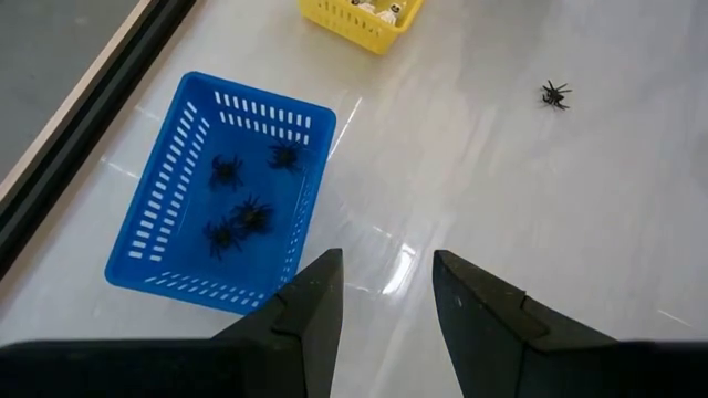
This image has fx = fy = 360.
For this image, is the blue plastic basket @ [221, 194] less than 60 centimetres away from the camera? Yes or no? yes
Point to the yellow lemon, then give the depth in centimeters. not in frame
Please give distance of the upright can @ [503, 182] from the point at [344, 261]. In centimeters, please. upright can not found
